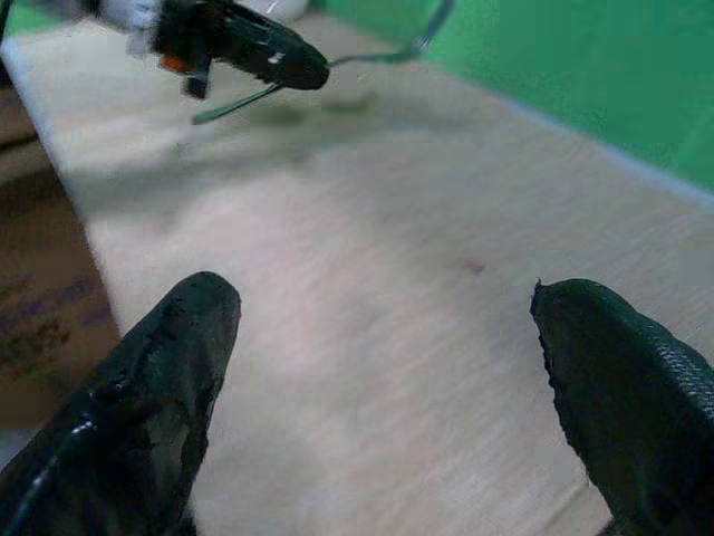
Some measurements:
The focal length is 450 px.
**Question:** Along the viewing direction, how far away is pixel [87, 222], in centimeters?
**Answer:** about 27.6 cm

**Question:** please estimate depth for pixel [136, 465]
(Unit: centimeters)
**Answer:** about 6.1 cm

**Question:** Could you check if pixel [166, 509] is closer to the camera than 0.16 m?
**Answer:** yes

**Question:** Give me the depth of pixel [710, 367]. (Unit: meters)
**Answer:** about 0.065 m

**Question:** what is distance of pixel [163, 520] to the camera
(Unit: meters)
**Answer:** about 0.065 m

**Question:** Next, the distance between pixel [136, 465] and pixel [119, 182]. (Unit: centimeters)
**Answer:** about 29.2 cm

